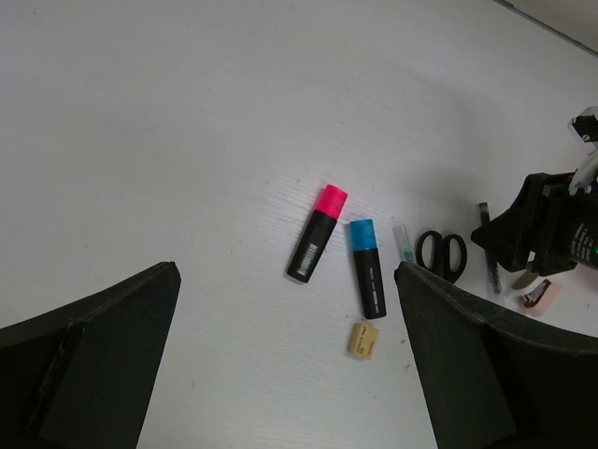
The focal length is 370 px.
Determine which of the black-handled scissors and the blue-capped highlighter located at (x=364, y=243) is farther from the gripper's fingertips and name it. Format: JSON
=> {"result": "black-handled scissors"}
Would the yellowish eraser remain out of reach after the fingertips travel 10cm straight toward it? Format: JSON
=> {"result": true}
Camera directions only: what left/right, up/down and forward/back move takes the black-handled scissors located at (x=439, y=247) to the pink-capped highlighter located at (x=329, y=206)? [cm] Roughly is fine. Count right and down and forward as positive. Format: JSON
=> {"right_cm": -13, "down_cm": -4, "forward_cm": -4}
